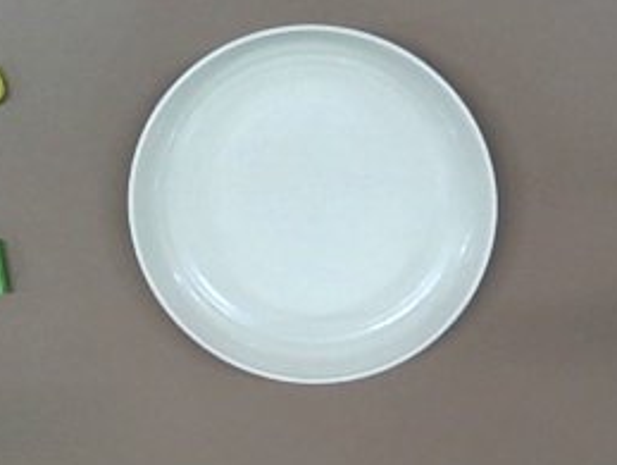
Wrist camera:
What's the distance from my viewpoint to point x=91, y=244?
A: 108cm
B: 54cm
B
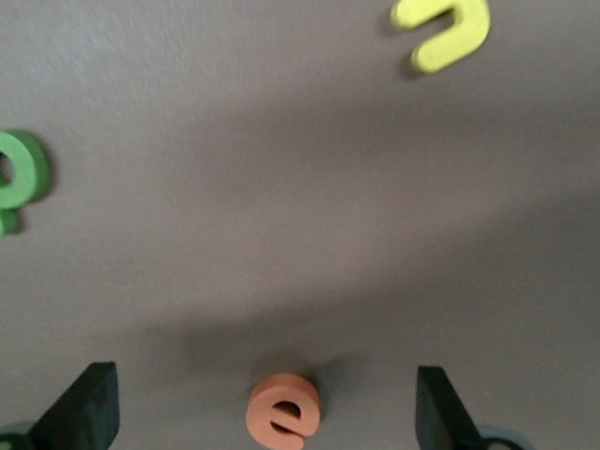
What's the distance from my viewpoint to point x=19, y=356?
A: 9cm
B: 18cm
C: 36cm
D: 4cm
B
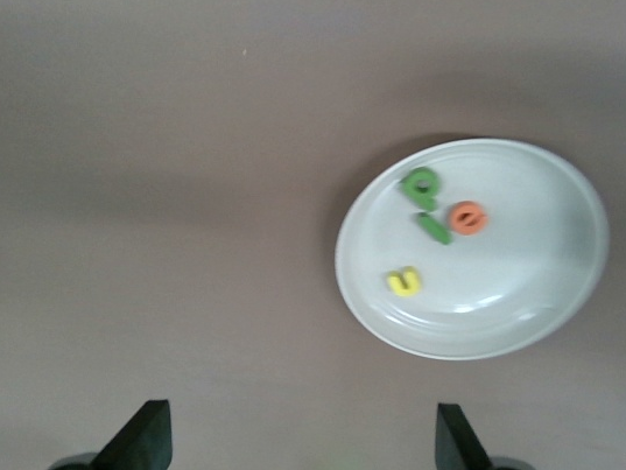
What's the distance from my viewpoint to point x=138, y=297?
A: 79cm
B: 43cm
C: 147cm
B
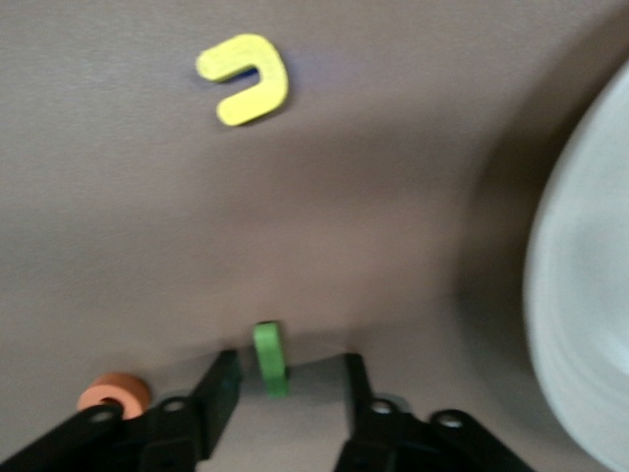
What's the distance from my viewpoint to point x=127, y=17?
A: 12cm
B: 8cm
A
